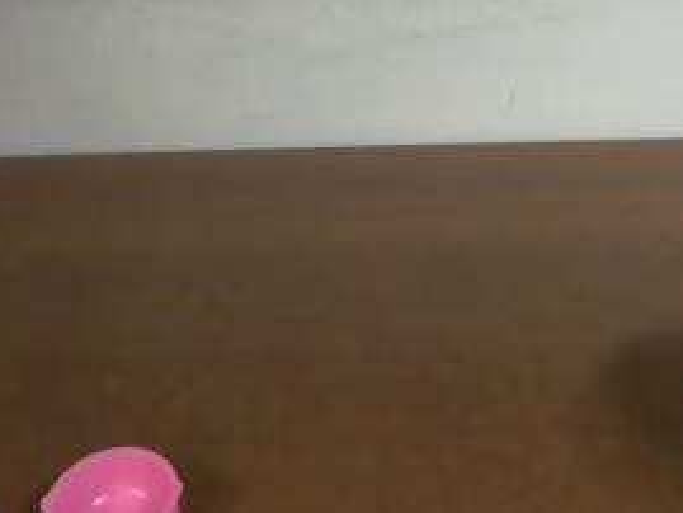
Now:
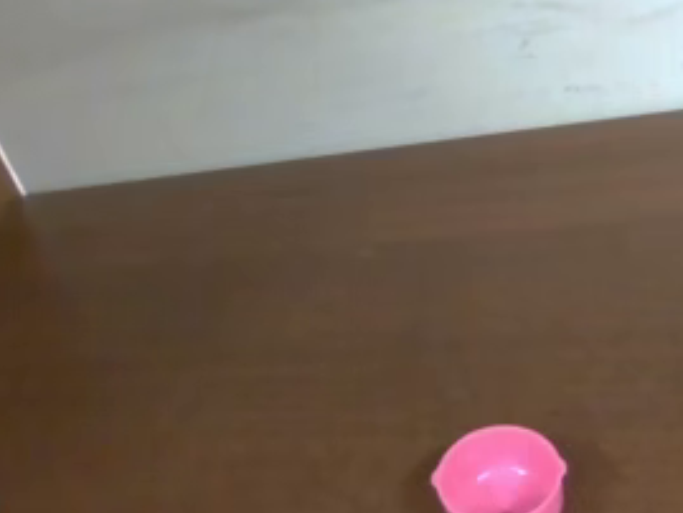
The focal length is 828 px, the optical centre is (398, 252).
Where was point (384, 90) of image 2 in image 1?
[56, 94]
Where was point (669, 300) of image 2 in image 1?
[310, 327]
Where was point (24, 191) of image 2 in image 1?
out of view
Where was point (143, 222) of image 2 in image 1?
out of view
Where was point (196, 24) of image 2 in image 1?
out of view
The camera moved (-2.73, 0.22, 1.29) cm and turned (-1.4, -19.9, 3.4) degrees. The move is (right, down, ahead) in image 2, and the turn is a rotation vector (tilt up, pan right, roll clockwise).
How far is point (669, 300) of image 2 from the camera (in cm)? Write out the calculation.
Same point in image 1: (310, 327)
Lens distortion: small
Without the rotation = (310, 327) rotated by (1.4, 19.9, -3.4) degrees = (606, 305)
Disparity in x = 606 - 669 = -63 px
Pixels from centre = 606 - 398 = 208 px
Depth = (focal length · move right - pixels from centre · move ahead) / disparity = (828 · (-2.73) - 208 · 1.29) / (-63) = (-2260.44 - 268.32) / (-63) = -2528.76 / (-63) = 40.1 cm
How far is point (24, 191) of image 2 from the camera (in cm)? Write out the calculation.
Same point in image 1: out of view, so can't triangulate
Estimated depth ≈ 76.4 cm
